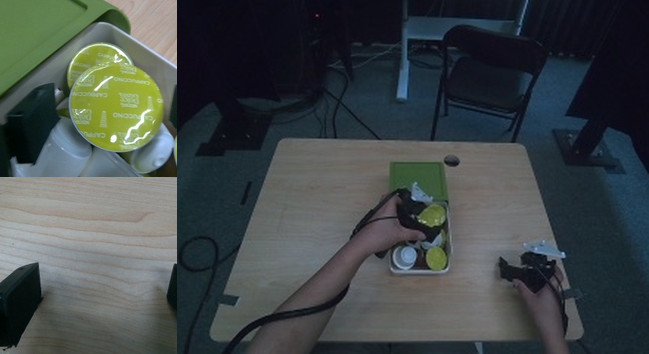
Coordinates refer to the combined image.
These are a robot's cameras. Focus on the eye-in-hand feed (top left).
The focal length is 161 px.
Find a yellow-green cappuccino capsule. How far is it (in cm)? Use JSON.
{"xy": [116, 107], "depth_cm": 8.8}
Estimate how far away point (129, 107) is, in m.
0.089
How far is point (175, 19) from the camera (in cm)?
29.8
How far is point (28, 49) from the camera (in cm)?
9.4
